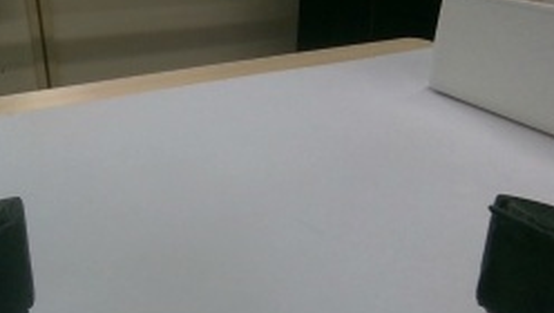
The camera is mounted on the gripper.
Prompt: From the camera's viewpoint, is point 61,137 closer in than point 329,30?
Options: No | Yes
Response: Yes

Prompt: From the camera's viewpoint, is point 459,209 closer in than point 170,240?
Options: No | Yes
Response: No

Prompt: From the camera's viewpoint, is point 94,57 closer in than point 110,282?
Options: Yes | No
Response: No

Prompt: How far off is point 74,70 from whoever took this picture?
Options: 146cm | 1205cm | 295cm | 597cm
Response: 146cm

